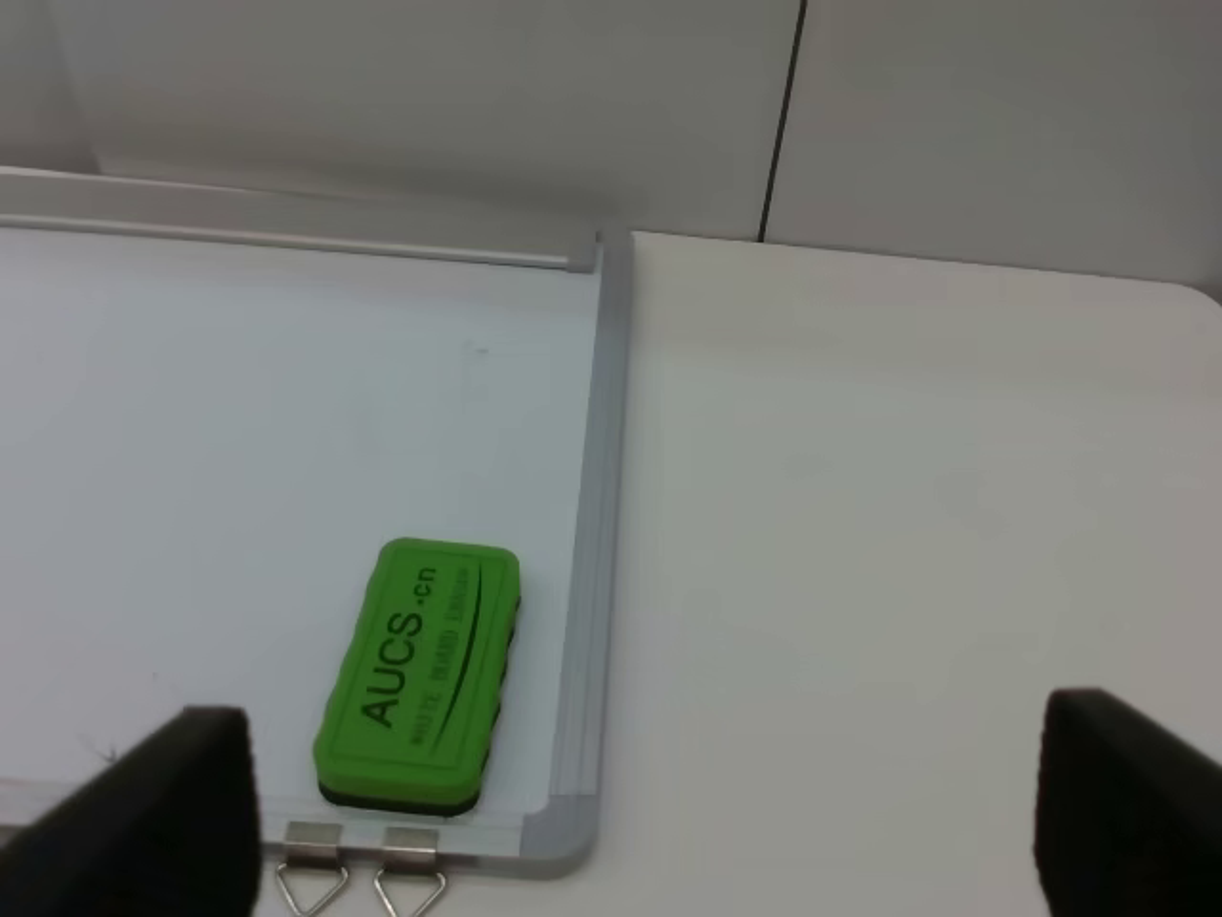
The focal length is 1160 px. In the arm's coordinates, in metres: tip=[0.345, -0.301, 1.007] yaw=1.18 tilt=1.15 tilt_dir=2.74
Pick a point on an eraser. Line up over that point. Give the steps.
Eraser: pixel (421, 673)
Going straight down, the gripper lands: below the picture
Offset right in the picture: about -0.055 m
Offset up in the picture: about 0.174 m
Picture right, in the arm's axes = (cos(yaw), sin(yaw)) = (cos(1.18), sin(1.18)) = (0.381, 0.925)
Picture up, in the arm's axes = (-sin(yaw), cos(yaw)) = (-0.925, 0.381)
Move = offset right * picture right + offset up * picture up = -0.055 * (0.381, 0.925) + 0.174 * (-0.925, 0.381) = (-0.182, 0.015) m
Goal = tip + move = (0.345, -0.301) + (-0.182, 0.015) = (0.163, -0.286) m
Length of the move = sqrt((-0.182)^2 + 0.015^2) = 0.183 m
Lined up to begin with (within 0.02 m)? 0.183 >= 0.02, so no
